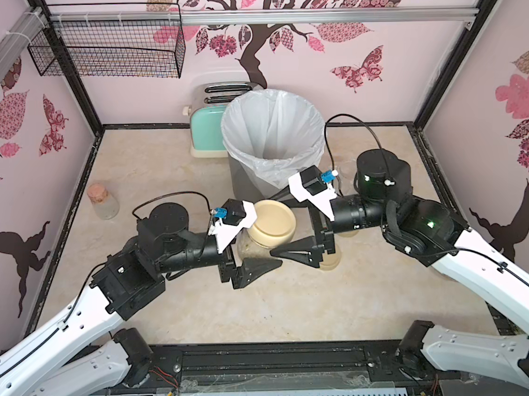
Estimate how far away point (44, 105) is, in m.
0.956
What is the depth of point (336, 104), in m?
1.149
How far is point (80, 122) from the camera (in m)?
1.174
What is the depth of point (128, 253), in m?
0.530
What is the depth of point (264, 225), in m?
0.636
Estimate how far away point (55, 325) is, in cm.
44.7
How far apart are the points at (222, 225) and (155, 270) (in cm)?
11.7
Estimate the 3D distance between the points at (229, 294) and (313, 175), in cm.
51.9
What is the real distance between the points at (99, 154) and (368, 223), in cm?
94.4
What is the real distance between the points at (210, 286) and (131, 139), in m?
0.610
